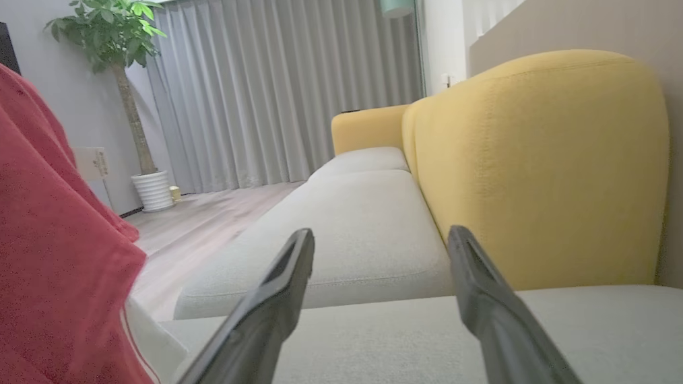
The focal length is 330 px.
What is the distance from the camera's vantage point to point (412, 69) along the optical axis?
3.59 metres

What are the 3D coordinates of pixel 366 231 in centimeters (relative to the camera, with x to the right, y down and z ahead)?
(5.7, 9.0, 74.9)

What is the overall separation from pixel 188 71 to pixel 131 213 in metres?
1.67

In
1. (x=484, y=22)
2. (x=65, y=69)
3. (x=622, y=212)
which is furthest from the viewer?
(x=65, y=69)

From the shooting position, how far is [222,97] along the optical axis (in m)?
3.92

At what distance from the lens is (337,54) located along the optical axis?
12.038 feet

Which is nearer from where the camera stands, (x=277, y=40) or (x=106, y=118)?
(x=106, y=118)

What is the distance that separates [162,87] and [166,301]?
130.42 inches

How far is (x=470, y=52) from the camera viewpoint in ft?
5.39

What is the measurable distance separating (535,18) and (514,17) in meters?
0.17

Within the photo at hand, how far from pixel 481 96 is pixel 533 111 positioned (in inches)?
3.28

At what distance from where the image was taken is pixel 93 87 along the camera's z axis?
3.21 metres

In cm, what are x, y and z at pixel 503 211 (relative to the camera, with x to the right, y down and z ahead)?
(24.9, 3.0, 48.5)

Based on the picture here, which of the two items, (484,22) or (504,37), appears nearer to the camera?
(504,37)

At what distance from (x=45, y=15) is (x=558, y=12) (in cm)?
366.2

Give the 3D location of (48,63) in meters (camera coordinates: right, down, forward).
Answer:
(-2.285, -1.000, 2.798)

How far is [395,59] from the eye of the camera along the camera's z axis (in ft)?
11.80

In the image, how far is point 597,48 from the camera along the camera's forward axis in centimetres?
62.8

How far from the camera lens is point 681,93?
1.417 feet

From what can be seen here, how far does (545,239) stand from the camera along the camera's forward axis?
18.71 inches

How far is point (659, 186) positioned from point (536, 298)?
0.27 meters

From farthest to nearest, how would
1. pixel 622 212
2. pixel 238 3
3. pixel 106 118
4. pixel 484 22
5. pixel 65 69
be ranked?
pixel 238 3
pixel 106 118
pixel 65 69
pixel 484 22
pixel 622 212

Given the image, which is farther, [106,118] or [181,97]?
[181,97]
